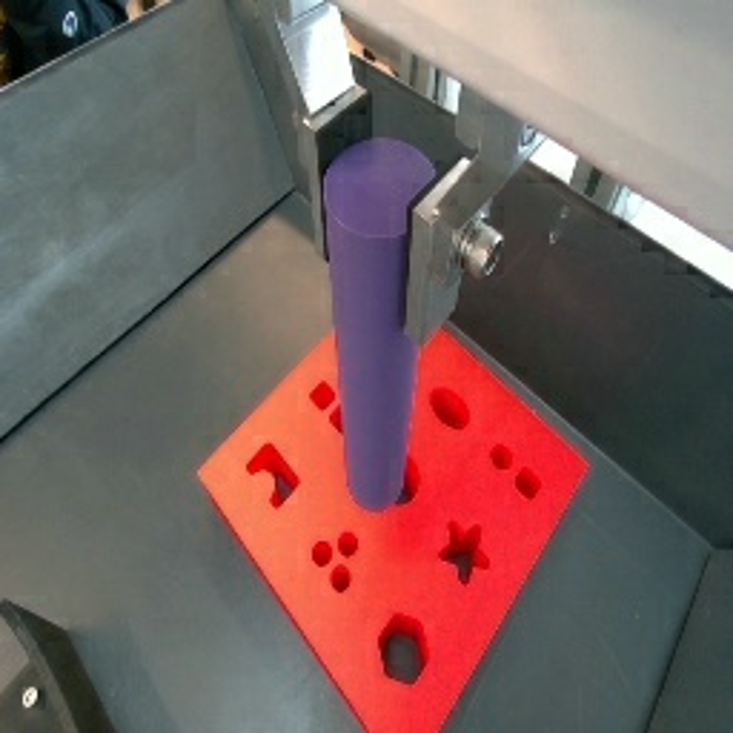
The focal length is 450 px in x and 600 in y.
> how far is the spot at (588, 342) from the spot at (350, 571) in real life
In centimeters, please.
24.7 centimeters.
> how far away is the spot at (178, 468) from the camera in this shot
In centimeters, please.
42.0 centimeters.
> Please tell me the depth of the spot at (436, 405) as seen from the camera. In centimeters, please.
40.8 centimeters.
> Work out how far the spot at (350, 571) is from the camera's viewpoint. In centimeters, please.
32.7 centimeters.
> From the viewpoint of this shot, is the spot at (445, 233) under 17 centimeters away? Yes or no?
Yes.
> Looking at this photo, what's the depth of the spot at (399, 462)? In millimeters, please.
206 millimeters.
